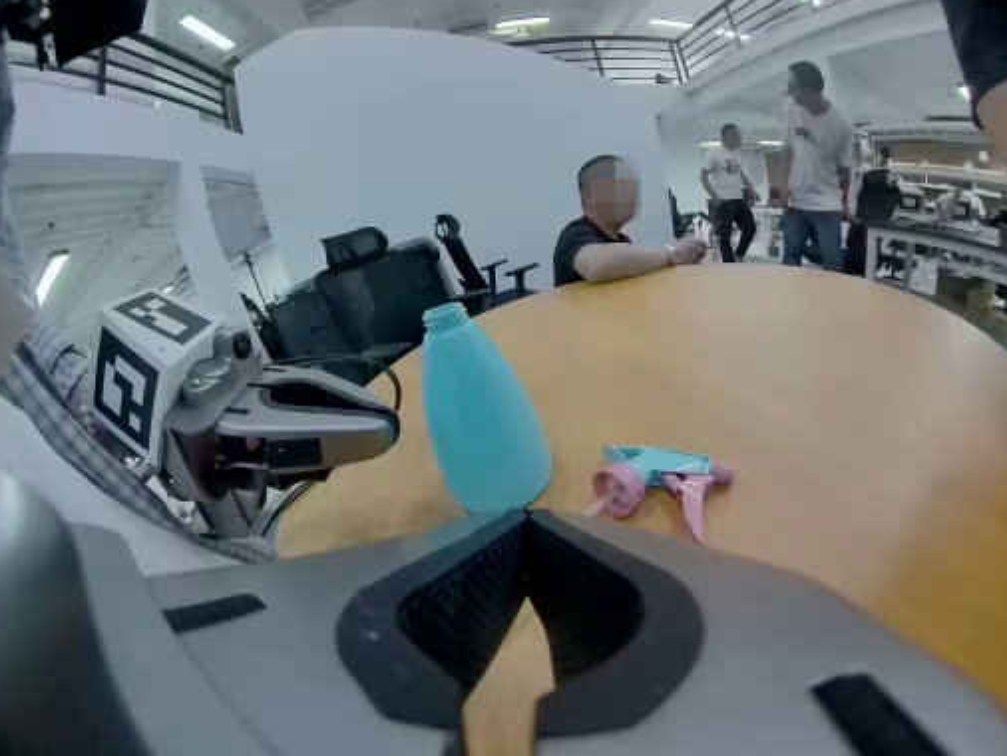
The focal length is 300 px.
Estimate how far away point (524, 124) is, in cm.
224.1
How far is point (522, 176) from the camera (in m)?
2.437
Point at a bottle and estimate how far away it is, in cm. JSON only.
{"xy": [476, 418], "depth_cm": 18.5}
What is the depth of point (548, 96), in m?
2.157
